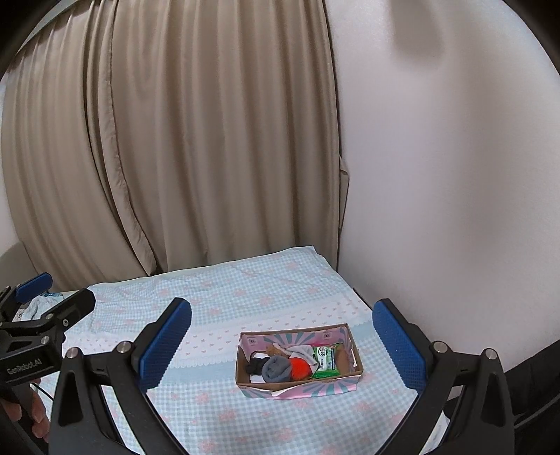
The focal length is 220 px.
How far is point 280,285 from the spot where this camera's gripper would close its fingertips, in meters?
0.757

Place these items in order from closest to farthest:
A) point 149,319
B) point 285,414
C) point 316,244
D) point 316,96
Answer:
point 285,414 → point 149,319 → point 316,96 → point 316,244

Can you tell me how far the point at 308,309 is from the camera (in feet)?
2.450

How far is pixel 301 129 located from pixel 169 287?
0.959m

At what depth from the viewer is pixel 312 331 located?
55.6 cm

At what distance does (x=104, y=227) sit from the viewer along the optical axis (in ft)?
2.656

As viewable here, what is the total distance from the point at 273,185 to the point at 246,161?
18.2 cm

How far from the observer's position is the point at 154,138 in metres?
0.789

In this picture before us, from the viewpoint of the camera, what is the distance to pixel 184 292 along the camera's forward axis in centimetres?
84.6

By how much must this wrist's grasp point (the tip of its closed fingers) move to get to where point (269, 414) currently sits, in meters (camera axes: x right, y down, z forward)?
(-0.031, 0.409, 0.276)

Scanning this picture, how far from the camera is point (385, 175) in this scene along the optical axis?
0.707m

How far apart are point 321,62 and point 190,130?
2.294ft

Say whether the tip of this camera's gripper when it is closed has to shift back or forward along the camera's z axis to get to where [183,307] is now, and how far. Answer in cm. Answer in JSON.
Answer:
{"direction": "back", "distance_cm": 3.4}

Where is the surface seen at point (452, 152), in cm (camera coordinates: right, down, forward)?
(45.7, -22.8, 40.3)

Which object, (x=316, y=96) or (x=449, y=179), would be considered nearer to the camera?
(x=449, y=179)

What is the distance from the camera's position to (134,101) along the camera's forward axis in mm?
675

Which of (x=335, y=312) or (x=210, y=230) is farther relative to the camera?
(x=210, y=230)

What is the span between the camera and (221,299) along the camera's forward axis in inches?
32.29

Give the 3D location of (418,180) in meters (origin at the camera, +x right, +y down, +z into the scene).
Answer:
(0.430, -0.181, 0.556)

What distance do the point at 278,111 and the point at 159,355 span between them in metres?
0.998

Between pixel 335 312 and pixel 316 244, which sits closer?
pixel 335 312

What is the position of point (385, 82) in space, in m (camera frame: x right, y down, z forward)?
(0.367, -0.548, 0.542)

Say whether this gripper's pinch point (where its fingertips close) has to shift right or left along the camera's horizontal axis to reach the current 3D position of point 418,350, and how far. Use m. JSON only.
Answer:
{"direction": "right", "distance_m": 0.053}

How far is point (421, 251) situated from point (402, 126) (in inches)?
16.47

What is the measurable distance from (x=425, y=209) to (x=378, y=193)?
9.72 inches

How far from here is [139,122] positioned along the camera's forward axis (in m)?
0.731

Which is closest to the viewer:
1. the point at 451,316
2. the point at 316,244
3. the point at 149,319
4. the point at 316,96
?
the point at 451,316
